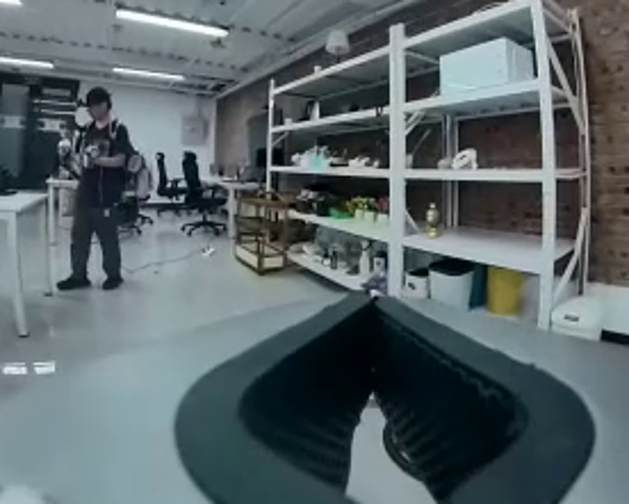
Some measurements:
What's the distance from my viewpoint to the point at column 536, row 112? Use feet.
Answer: 5.8 ft
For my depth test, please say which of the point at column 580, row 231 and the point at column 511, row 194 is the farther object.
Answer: The point at column 511, row 194
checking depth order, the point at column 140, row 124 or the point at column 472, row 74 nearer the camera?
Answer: The point at column 472, row 74
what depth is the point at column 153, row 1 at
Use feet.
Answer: 10.1 ft
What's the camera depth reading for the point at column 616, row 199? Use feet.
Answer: 5.0 ft
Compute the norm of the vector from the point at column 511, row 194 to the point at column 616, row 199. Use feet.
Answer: 2.2 ft
